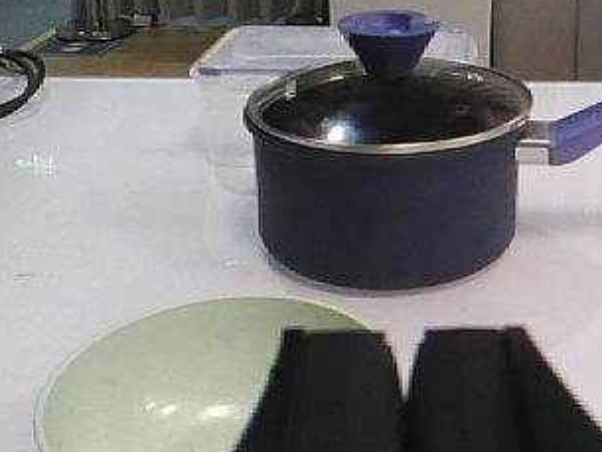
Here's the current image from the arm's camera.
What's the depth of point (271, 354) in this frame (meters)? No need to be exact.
0.46m
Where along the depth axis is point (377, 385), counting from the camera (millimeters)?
103mm
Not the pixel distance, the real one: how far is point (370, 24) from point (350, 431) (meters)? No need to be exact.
0.49m
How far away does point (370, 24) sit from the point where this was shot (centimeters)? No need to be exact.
56cm
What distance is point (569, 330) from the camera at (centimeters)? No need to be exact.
51cm
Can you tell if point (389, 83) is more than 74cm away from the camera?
No
